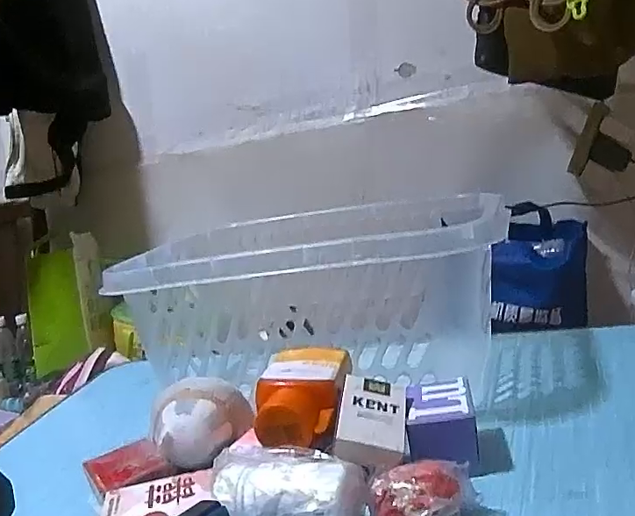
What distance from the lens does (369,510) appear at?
0.29 meters

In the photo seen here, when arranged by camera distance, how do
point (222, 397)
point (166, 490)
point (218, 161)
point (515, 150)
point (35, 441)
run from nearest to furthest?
point (166, 490) < point (222, 397) < point (35, 441) < point (515, 150) < point (218, 161)

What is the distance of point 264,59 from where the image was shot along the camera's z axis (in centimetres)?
126.4

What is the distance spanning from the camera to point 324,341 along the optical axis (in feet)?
1.35

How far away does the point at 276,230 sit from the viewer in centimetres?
59.2

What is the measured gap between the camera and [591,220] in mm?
1082

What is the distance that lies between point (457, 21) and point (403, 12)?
4.03 inches

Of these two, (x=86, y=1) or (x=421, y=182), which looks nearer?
(x=421, y=182)

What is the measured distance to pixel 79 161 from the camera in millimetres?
1447

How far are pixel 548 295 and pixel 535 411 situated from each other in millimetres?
629

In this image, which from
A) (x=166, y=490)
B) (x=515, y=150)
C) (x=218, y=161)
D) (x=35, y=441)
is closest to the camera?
(x=166, y=490)

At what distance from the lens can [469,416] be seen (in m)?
0.33

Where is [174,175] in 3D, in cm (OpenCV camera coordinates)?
(-30.9, -18.2, 138.4)

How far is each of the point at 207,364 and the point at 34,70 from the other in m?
1.01

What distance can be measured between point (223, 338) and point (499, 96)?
845mm

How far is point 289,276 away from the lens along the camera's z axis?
0.40m

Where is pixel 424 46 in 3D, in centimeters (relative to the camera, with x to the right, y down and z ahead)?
(18.0, -39.0, 114.2)

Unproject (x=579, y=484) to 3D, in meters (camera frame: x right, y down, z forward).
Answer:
(0.133, 0.115, 0.301)

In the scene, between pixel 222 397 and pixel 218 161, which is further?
pixel 218 161

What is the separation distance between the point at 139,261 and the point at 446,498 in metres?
0.32

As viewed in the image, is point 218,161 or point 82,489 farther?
point 218,161

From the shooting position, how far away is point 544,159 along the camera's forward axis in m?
1.10

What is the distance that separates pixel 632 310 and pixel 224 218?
82.4 cm
